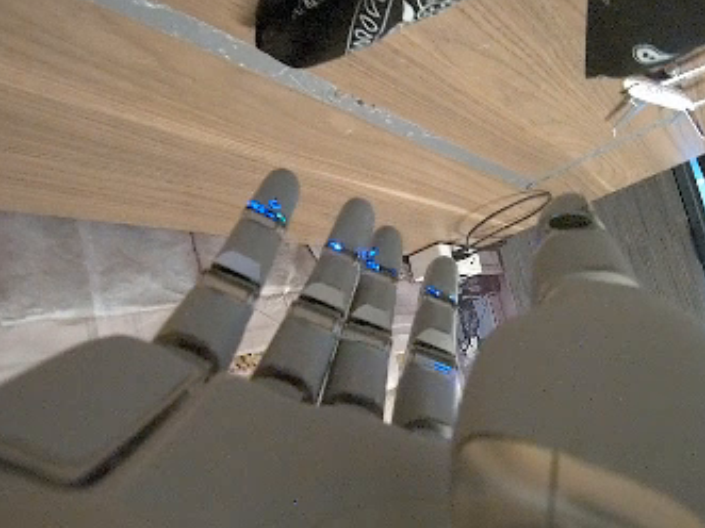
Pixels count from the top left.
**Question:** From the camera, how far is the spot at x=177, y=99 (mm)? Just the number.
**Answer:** 355

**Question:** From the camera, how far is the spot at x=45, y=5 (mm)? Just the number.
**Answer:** 271

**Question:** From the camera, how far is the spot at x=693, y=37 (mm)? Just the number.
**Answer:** 207

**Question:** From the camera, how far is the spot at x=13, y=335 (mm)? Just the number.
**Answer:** 427

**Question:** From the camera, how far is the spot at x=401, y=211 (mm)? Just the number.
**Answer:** 653

